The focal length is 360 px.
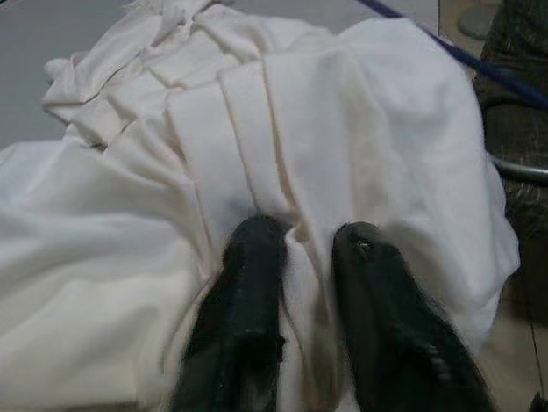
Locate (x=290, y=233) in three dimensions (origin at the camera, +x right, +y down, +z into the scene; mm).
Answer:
(5, 8, 98)

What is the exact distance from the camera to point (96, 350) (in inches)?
3.54

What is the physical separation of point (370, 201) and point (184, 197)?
0.175 feet

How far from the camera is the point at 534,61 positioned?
618mm

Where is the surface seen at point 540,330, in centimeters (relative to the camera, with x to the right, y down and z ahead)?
(62.9, 29.4, 82.5)

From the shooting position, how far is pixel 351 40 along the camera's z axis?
129 millimetres

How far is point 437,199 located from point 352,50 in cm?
5.4

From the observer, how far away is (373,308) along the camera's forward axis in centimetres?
6.6

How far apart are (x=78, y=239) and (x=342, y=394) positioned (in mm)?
83

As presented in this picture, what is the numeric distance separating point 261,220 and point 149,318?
0.04 metres

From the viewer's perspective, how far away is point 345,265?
8.2 cm

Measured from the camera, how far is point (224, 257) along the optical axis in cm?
8.5

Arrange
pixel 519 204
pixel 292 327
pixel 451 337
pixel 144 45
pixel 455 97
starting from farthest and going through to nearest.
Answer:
pixel 519 204 → pixel 144 45 → pixel 455 97 → pixel 292 327 → pixel 451 337

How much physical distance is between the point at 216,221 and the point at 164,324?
0.098 feet

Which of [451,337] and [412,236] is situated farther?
[412,236]

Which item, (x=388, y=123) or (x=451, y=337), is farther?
(x=388, y=123)

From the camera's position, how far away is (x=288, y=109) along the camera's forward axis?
101mm

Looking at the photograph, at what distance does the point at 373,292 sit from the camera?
68mm

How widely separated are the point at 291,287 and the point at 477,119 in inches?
3.87

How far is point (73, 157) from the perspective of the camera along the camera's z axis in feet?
0.37

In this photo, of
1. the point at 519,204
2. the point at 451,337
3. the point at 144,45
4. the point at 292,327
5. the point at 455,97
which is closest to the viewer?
the point at 451,337

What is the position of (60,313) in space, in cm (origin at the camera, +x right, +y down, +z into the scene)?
(-5.7, 2.8, 9.4)

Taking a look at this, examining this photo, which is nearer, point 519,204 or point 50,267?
point 50,267
